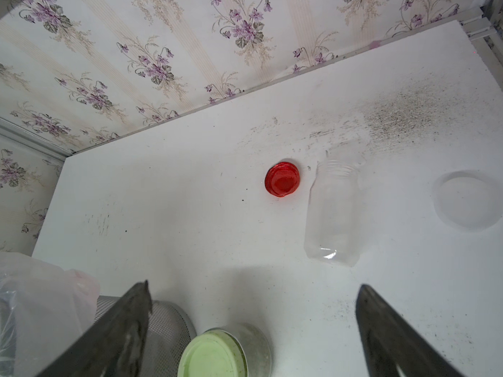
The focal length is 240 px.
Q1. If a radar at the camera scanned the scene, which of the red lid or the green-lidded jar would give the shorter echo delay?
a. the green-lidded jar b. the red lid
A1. a. the green-lidded jar

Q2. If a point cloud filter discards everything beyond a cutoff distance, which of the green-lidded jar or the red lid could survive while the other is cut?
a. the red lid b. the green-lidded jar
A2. b. the green-lidded jar

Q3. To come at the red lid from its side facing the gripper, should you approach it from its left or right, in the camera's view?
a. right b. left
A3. b. left

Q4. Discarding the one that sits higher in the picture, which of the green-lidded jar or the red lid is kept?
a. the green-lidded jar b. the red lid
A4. a. the green-lidded jar

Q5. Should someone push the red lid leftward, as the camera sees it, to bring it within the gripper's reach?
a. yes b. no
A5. a. yes

